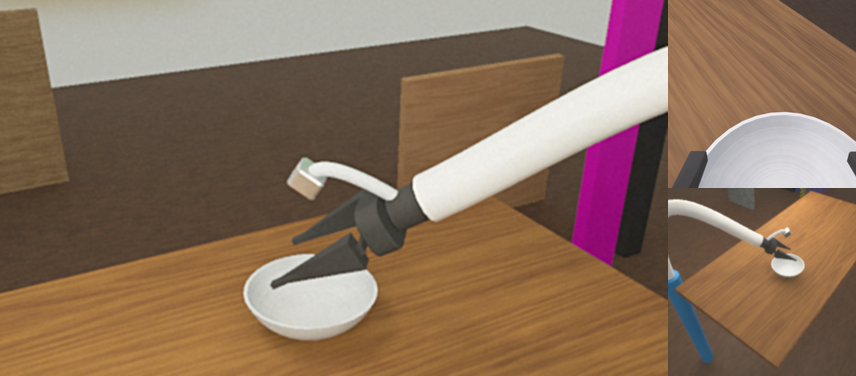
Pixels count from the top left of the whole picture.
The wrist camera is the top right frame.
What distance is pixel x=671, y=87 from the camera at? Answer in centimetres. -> 22.7 cm
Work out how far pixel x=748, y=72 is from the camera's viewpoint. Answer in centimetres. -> 24.9 cm
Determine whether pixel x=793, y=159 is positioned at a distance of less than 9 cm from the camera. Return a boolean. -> False
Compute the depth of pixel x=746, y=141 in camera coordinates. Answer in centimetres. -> 16.8 cm
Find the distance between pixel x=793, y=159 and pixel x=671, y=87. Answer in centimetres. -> 17.0 cm
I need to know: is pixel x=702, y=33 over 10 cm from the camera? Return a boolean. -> True
